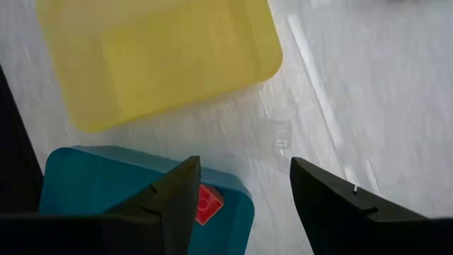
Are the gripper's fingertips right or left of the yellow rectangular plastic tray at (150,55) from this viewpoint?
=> right
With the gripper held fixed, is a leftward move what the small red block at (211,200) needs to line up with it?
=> no
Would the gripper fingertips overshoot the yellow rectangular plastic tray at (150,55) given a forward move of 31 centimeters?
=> yes
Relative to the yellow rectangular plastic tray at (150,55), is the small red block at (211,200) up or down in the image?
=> down
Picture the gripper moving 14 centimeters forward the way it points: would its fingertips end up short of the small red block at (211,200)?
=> no
